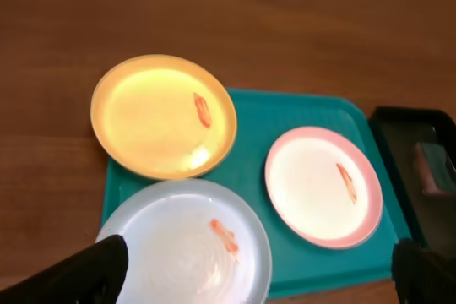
**Where in the image can you see the yellow plate?**
(165, 116)

